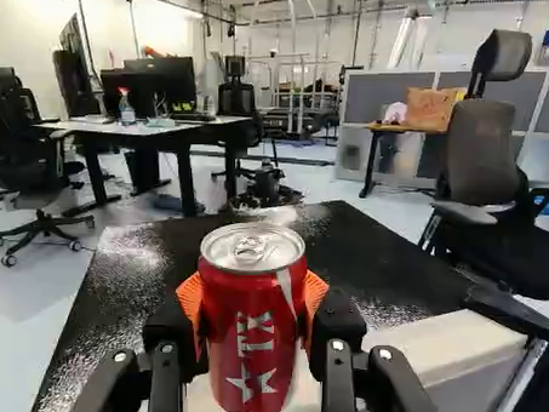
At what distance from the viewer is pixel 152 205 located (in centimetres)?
280.3

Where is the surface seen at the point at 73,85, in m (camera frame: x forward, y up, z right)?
(3.779, 1.601, -2.676)

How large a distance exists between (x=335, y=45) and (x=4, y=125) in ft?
22.103

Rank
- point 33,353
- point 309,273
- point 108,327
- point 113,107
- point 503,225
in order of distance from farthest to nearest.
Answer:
1. point 113,107
2. point 503,225
3. point 33,353
4. point 108,327
5. point 309,273

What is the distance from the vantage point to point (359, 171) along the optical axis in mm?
3612

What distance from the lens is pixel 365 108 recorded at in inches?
126.48

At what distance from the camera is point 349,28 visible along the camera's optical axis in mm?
6660

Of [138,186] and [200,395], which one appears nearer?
[200,395]

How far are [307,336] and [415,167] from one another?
11.719 feet

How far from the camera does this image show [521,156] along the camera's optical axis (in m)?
2.933

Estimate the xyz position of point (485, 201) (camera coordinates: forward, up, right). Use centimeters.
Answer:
(134.2, 1.4, 92.7)

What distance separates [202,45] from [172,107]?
5.662 meters

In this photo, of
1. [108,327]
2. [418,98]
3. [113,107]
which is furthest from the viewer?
[418,98]

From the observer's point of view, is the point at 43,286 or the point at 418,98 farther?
the point at 418,98

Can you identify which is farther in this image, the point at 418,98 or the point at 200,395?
the point at 418,98

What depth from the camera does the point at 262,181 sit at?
99.21 inches

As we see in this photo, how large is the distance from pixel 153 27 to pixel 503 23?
7354mm

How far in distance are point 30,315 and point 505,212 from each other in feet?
7.711

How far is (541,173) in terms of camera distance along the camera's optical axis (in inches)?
115.25

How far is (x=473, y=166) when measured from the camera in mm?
1301

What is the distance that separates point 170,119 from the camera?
206.8 centimetres

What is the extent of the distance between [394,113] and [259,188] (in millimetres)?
1525

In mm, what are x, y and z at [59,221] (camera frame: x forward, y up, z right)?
(2109, -115, -1651)
